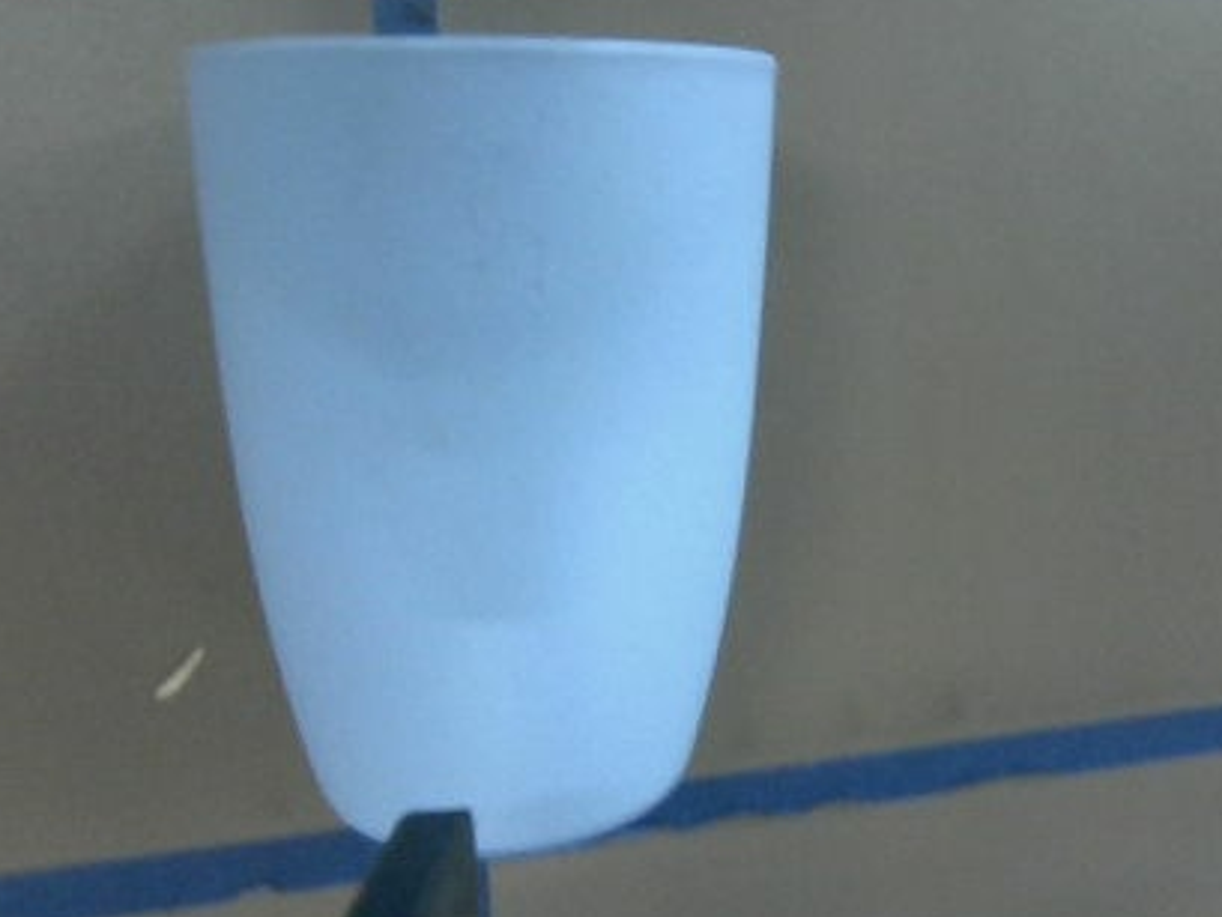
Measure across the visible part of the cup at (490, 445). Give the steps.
True size ≈ 6.8 cm
Endpoints: (234, 445), (748, 445)
Size in the image = 748 − 234 = 514 px
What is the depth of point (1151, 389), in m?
0.271
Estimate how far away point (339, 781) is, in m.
0.188
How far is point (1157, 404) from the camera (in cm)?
27.1
